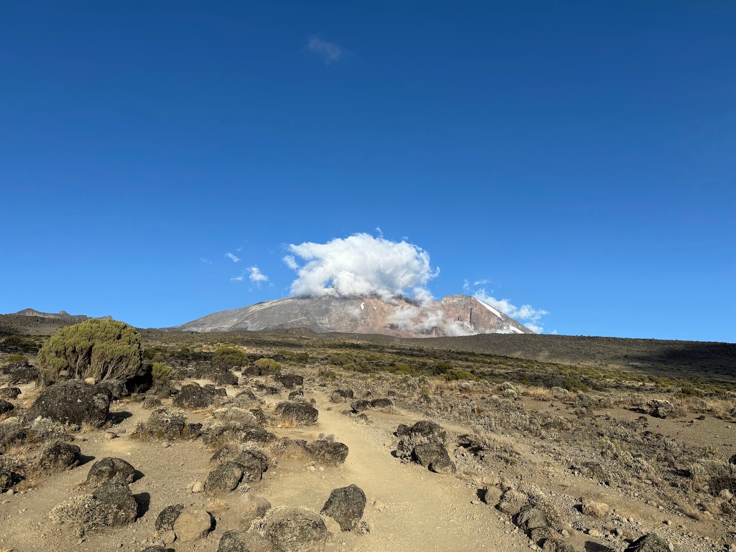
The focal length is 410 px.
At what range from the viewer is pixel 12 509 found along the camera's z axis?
22.9 feet

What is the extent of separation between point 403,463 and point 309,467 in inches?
109

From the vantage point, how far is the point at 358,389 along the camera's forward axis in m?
27.6

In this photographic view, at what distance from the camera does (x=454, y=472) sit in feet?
35.2

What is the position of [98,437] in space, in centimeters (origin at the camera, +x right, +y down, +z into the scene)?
(-768, 461, 1180)

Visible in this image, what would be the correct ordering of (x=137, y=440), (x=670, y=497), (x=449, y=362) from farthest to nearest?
(x=449, y=362), (x=137, y=440), (x=670, y=497)

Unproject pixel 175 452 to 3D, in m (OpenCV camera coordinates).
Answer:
(-5.13, 4.72, 11.05)

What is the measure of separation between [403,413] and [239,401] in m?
7.66

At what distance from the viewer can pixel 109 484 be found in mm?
7480

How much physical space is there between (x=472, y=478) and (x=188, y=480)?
6770mm

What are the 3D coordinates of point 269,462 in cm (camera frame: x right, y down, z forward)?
(-244, 459, 1021)

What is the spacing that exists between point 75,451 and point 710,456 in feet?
57.1

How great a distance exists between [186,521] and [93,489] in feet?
8.73

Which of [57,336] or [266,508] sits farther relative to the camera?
[57,336]

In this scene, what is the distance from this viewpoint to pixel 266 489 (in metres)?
9.02

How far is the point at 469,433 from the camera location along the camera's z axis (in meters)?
15.7

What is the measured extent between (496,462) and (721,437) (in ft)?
33.7

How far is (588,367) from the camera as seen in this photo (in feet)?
227

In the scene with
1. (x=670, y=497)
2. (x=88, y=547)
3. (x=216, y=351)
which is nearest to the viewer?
(x=88, y=547)

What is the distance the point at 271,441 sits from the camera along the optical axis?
11.7m

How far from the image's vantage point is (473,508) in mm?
8656

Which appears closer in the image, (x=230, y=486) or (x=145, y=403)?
(x=230, y=486)
